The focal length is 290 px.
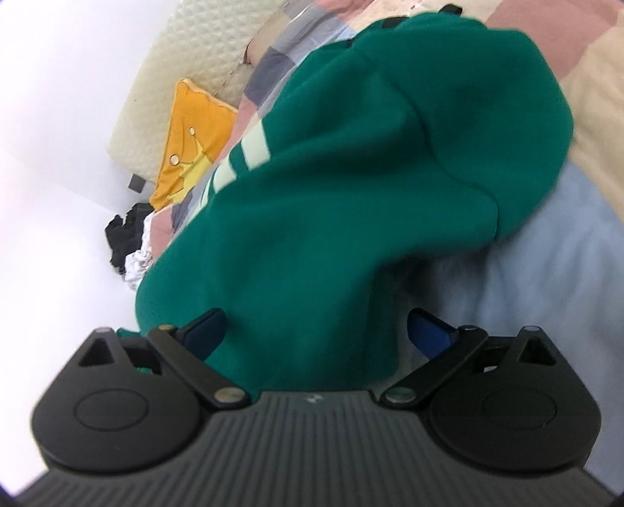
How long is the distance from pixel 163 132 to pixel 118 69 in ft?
1.319

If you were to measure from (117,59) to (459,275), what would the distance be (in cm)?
144.5

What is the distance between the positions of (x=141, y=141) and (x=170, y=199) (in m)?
0.355

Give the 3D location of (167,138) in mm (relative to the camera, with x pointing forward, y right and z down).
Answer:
(1017, -593, -463)

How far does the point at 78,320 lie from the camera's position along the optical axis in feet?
3.576

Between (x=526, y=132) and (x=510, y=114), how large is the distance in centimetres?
1.2

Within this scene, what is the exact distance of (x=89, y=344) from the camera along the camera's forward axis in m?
0.069

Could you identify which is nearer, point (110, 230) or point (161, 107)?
point (161, 107)

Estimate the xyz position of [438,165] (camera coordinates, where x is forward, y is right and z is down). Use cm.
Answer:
(12.8, 6.2, -4.3)

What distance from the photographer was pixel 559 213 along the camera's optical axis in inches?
4.60

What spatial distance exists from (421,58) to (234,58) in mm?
1035

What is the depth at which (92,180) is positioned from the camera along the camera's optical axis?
1327mm

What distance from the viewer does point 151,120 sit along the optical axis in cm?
103.3

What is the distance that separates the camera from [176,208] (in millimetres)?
992

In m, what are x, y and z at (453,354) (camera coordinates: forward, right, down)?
(0.073, 0.040, 0.029)

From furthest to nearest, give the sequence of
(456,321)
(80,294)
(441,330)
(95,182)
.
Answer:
1. (95,182)
2. (80,294)
3. (456,321)
4. (441,330)

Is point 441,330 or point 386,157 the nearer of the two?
point 441,330

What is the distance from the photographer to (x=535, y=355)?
0.071 m

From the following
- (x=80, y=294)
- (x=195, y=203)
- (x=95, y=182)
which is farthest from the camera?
(x=95, y=182)

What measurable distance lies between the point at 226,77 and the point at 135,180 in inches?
33.34

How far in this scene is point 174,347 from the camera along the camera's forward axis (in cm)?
7.7

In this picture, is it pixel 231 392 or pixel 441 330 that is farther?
pixel 441 330

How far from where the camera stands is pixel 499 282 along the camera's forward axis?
0.451 feet
